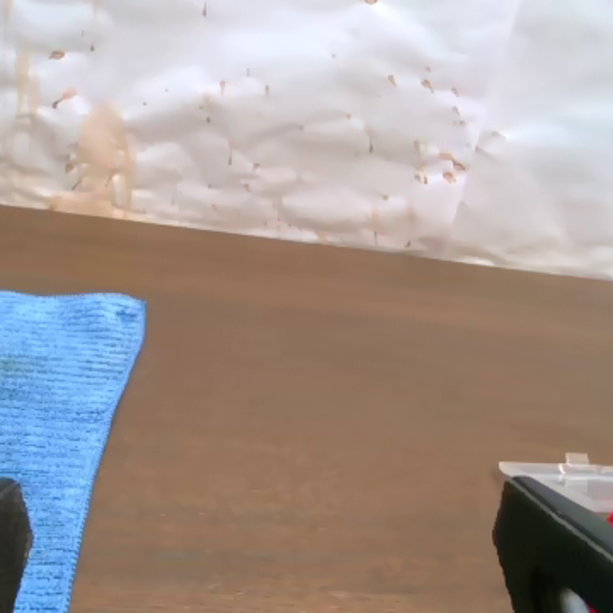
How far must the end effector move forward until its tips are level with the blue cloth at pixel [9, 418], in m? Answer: about 0.183 metres
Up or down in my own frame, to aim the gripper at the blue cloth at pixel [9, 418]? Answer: down
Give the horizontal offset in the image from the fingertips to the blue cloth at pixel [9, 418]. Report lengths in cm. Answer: 15.4 centimetres left
